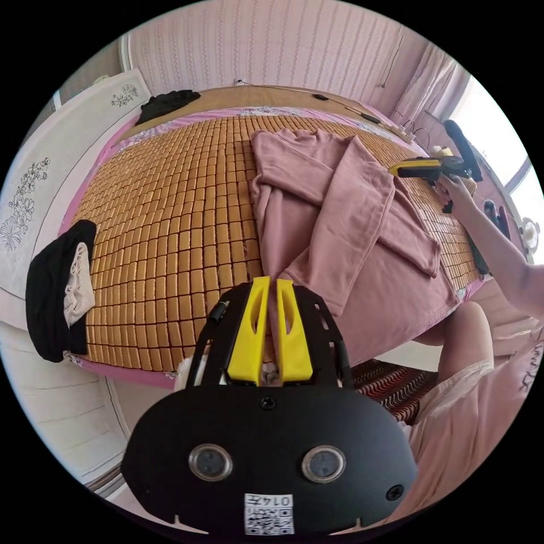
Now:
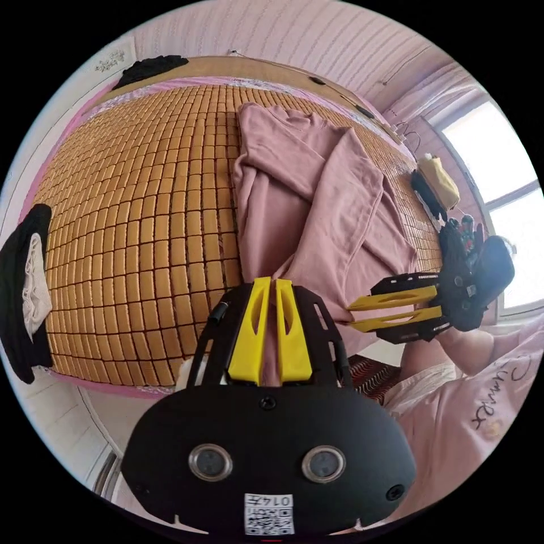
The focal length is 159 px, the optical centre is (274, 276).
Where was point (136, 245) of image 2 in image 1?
[175, 252]
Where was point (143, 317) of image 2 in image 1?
[178, 309]
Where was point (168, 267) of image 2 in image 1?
[201, 268]
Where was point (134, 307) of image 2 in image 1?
[172, 301]
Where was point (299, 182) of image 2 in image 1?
[310, 192]
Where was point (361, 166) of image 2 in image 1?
[369, 170]
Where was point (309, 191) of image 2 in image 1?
[320, 199]
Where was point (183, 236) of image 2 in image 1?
[214, 244]
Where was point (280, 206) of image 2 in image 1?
[294, 214]
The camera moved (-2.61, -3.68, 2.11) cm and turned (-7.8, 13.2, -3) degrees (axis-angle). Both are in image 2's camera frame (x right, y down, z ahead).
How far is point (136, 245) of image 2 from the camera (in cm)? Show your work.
Same point in image 1: (175, 252)
Lens distortion: too large to triangulate
Depth by eye ~ 16.1 cm
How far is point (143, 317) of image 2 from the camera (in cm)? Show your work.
Same point in image 1: (178, 309)
Lens distortion: too large to triangulate
Depth by eye ~ 15.2 cm
